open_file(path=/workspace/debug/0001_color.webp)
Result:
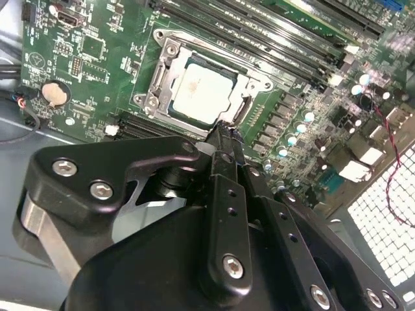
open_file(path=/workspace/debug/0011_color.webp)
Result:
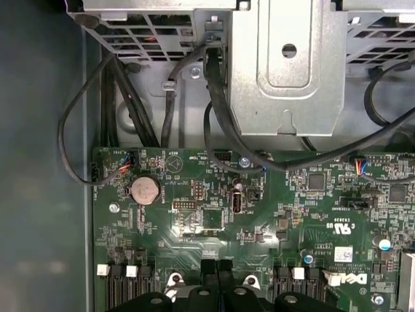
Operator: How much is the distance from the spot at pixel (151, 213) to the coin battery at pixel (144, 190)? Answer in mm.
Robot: 20
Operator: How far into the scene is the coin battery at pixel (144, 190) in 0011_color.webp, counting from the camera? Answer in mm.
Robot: 203
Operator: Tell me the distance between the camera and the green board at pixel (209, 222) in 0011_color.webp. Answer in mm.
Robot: 211
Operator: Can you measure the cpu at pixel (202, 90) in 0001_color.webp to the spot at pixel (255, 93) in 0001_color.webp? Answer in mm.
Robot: 44
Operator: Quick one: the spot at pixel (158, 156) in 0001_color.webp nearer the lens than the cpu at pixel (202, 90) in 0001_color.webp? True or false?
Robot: True.
